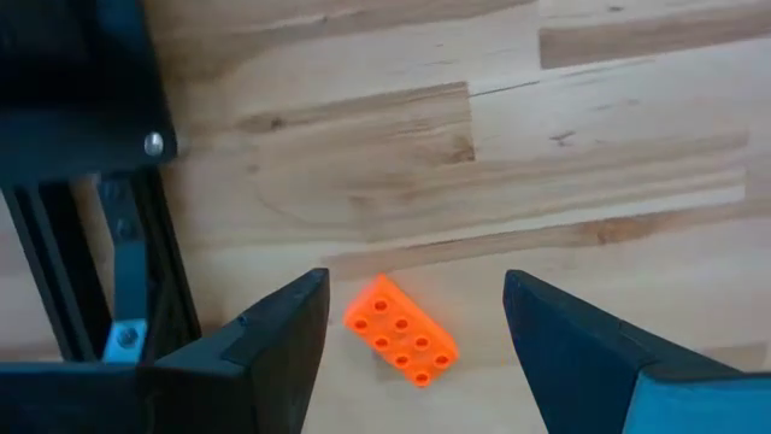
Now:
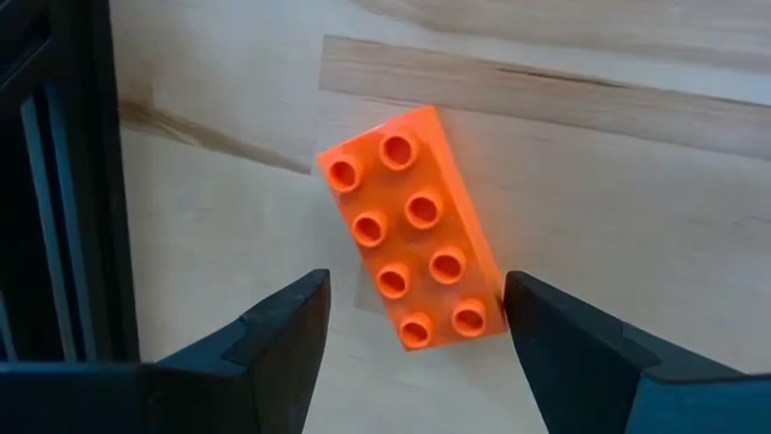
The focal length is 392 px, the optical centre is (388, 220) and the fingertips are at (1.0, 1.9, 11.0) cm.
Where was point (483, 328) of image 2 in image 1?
[449, 361]
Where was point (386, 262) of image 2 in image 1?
[395, 353]
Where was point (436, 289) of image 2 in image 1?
[422, 354]
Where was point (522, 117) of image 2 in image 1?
[428, 263]
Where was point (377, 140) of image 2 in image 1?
[370, 305]
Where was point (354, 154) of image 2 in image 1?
[362, 314]
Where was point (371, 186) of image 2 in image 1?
[374, 324]
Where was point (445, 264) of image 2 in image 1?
[420, 341]
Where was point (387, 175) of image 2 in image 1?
[379, 317]
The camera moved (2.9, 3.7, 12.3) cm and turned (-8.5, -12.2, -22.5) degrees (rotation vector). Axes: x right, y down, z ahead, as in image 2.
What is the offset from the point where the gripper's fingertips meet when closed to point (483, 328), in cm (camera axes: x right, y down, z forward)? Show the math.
In image 1: (449, 361)
Lens distortion: small
With the camera's turn undone = (449, 361) rotated by (8.5, 12.2, 22.5) degrees = (483, 332)
Shift in y = 332 - 328 = 4 px, too small to triangulate
Depth ~ 10.1 cm
Right of the camera = (x - centre x) * depth / focal length = (483 - 388) * 10.1 / 392 = 2.4 cm
Down from the camera = (y - centre y) * depth / focal length = (328 - 220) * 10.1 / 392 = 2.8 cm
Offset = (right, down, depth) - fingertips = (2.4, 2.8, 10.1) - (1.0, 1.9, 11.0) = (1.4, 0.9, -0.9) cm
Is that point where the fingertips would close? yes
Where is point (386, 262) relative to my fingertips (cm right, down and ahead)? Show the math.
In image 1: (395, 353)
Lens distortion: small
With the camera's turn undone = (395, 353) rotated by (8.5, 12.2, 22.5) degrees = (436, 302)
Shift in x = 436 - 386 = 50 px
Pixels from centre = 436 - 388 = 48 px
Depth = (focal length * move right - pixels from centre * move ahead) / shift = (392 * 2.9 - 48 * 12.3) / 50 = (1136.8 - 590.4) / 50 = 546.4 / 50 = 10.9 cm
Right of the camera = (x - centre x) * depth / focal length = (386 - 388) * 10.9 / 392 = -0.1 cm
Down from the camera = (y - centre y) * depth / focal length = (262 - 220) * 10.9 / 392 = 1.2 cm
Offset = (right, down, depth) - fingertips = (-0.1, 1.2, 10.9) - (1.0, 1.9, 11.0) = (-1.1, -0.7, -0.1) cm
Is that point where the fingertips would close? yes
